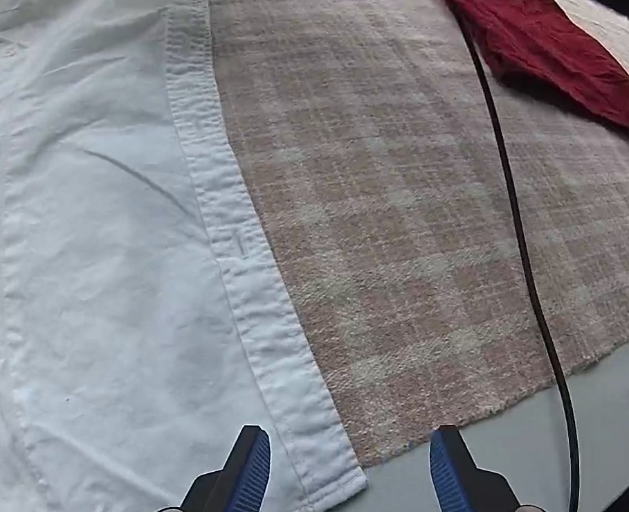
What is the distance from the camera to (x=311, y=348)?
17.3cm

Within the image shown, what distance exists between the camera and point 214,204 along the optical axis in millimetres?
196

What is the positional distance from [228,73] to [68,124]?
0.345 ft

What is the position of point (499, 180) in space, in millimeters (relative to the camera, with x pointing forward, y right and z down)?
(245, 113, -50)

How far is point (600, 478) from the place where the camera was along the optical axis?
16.0cm

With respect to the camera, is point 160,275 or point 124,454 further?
point 160,275

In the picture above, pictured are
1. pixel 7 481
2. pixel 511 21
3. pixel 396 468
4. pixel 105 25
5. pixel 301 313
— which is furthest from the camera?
pixel 511 21

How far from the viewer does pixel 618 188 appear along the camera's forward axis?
0.28m

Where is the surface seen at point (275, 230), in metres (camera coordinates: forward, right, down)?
(0.200, -0.018, -0.012)

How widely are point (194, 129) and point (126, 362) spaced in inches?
5.06

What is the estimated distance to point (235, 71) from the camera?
10.06 inches

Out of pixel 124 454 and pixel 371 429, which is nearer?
pixel 124 454

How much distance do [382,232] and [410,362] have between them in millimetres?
66

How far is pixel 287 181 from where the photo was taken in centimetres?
21.5

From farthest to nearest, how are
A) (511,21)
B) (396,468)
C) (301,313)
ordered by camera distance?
(511,21)
(301,313)
(396,468)

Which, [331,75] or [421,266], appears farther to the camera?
[331,75]

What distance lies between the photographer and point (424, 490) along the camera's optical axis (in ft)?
0.49

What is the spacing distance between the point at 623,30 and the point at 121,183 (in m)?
0.87

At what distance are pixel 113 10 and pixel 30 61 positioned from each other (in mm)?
73

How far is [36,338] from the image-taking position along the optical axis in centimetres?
14.0

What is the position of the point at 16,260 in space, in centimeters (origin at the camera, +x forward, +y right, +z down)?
(15.5, -13.2, -0.3)

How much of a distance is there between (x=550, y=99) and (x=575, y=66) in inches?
3.71

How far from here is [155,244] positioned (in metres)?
0.17
